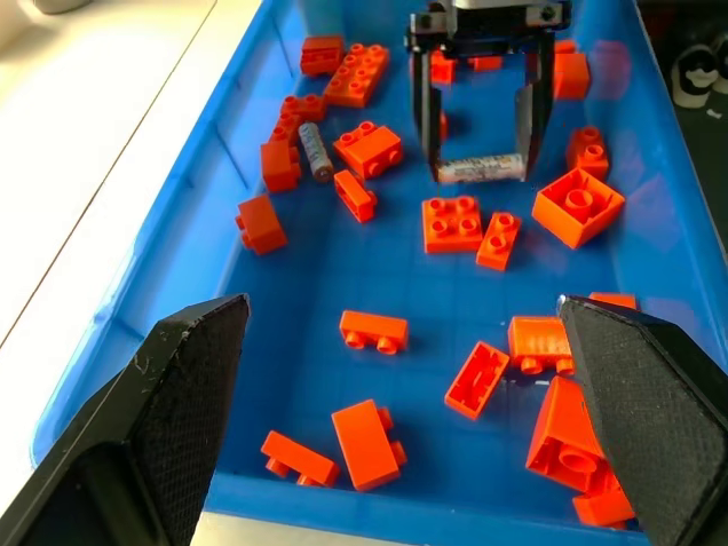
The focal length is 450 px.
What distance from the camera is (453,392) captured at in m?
0.183

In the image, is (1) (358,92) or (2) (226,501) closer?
(2) (226,501)

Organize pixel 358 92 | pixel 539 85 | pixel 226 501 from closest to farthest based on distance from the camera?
pixel 226 501, pixel 539 85, pixel 358 92

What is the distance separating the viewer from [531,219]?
24.0 cm

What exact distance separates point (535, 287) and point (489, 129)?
11.7 centimetres

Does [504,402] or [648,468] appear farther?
[504,402]

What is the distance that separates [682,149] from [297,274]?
0.186 metres

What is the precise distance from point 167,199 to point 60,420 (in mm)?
99

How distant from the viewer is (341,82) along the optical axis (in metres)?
0.310

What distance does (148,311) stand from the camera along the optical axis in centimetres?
18.8

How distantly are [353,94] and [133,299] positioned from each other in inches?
7.93

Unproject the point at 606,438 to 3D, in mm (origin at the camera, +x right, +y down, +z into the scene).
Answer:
(44, 30, 81)

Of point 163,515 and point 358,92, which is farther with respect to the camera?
point 358,92

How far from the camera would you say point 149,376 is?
63 mm

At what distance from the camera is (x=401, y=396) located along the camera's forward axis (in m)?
0.196

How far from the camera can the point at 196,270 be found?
220 mm

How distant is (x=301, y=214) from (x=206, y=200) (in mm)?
56

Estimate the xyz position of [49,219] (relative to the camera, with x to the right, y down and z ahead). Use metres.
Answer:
(-0.206, -0.035, 0.292)

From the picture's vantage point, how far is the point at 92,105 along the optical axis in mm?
362

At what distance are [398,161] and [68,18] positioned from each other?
1.359 ft

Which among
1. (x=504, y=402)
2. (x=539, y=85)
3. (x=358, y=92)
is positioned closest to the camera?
(x=504, y=402)

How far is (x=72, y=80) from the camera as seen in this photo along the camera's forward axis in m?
0.387

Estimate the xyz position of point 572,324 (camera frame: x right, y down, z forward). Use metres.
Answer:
(0.044, 0.011, 0.095)
